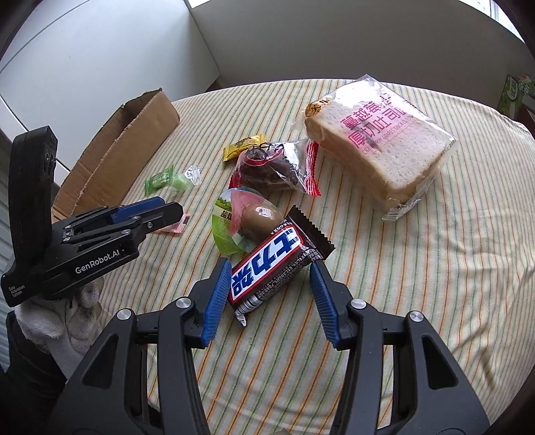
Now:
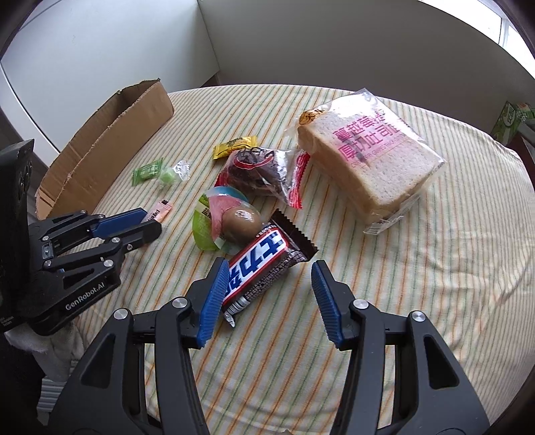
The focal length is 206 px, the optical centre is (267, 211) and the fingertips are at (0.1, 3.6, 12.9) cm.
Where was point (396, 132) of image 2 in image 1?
[404, 114]
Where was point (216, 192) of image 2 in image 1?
[232, 191]
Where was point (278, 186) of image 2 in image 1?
[292, 179]
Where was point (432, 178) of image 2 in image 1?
[445, 157]
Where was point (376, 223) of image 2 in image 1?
[394, 208]
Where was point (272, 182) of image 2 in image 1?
[287, 174]
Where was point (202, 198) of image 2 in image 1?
[218, 201]
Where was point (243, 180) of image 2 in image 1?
[256, 178]
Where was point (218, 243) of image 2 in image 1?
[236, 240]
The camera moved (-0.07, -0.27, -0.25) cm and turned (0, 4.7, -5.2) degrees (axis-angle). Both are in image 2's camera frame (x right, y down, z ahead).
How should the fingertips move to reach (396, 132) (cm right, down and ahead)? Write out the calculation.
Match in image 1: (404, 114)
Lens distortion: too large to triangulate
Estimated depth ~ 12.7 cm
Right of the camera ~ 9.9 cm
Down from the camera ~ -6.0 cm
Offset = (right, down, depth) - fingertips = (9.9, -6.0, 12.7) - (0.1, 3.6, 12.9) = (9.8, -9.6, -0.2) cm
Between the fingers? no
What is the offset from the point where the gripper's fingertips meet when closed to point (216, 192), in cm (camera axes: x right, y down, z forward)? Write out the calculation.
Match in image 1: (232, 191)
Lens distortion: small
Corrected for the turn = (232, 191) rotated by (0, -4.7, 5.2) degrees = (216, 187)
Disparity in y = 187 - 192 = -5 px, too small to triangulate
Estimated depth ~ 14.6 cm
Right of the camera = (x - centre x) * depth / focal length = (216 - 267) * 14.6 / 206 = -3.6 cm
Down from the camera = (y - centre y) * depth / focal length = (192 - 211) * 14.6 / 206 = -1.3 cm
Offset = (right, down, depth) - fingertips = (-3.6, -1.3, 14.6) - (0.1, 3.6, 12.9) = (-3.7, -4.9, 1.7) cm
Between the fingers? no
